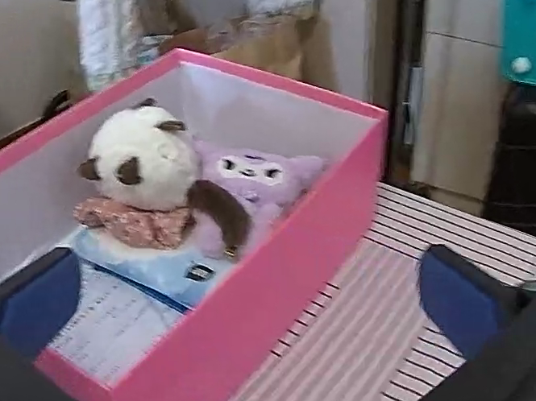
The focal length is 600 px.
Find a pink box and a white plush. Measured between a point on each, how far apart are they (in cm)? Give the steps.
Pink box: pixel (28, 188), depth: about 43.2 cm
White plush: pixel (131, 134), depth: about 41.8 cm
Gap across the image: about 9.4 cm
Depth gap = 43.2 - 41.8 = 1.4 cm
Total distance = sqrt(gap across the image^2 + depth gap^2) = sqrt(9.4^2 + 1.4^2) = 9.5 cm
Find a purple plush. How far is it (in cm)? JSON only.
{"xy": [261, 181], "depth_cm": 43.4}
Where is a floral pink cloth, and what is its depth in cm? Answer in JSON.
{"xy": [144, 229], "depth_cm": 41.2}
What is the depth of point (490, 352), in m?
0.07
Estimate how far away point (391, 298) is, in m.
0.42
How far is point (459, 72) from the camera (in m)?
1.19
